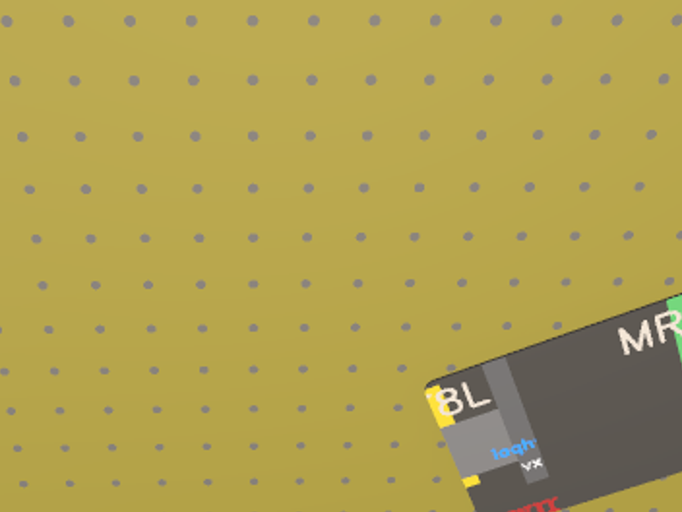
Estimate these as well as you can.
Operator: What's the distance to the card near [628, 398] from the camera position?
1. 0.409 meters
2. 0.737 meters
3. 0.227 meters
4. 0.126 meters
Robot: 3
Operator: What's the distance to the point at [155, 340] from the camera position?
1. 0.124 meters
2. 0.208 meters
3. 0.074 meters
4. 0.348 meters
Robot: 2
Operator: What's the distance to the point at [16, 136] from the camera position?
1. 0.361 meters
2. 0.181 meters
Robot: 2
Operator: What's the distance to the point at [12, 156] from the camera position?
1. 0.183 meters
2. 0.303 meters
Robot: 1
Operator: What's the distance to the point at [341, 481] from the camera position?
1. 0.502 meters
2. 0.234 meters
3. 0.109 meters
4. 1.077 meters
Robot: 2
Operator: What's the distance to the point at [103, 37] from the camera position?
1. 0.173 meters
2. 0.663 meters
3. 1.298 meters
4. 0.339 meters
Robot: 1
